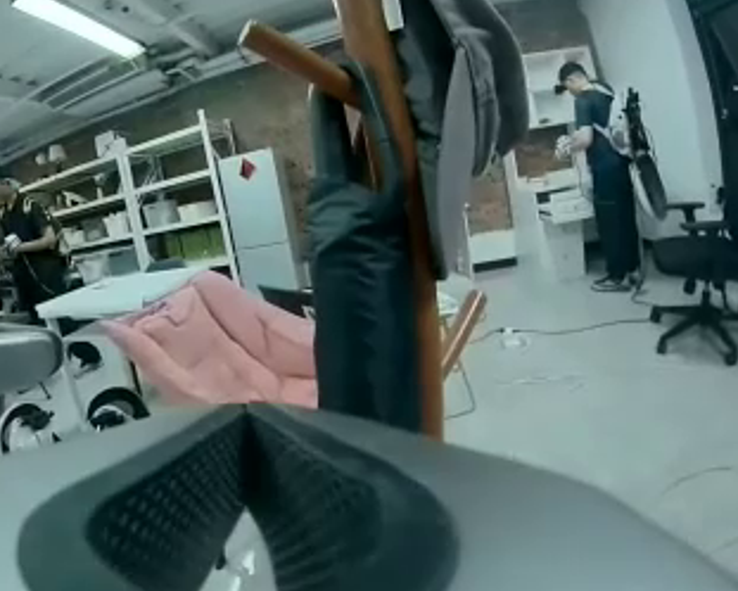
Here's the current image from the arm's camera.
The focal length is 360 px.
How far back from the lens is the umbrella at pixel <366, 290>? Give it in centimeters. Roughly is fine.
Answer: 21 centimeters
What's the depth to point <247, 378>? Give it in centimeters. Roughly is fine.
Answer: 113 centimeters
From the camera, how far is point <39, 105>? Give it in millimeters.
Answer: 2258 millimeters
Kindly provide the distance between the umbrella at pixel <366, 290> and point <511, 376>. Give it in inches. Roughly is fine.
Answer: 73 inches
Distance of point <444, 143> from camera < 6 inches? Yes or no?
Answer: no
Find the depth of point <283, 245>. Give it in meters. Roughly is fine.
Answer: 2.89 meters
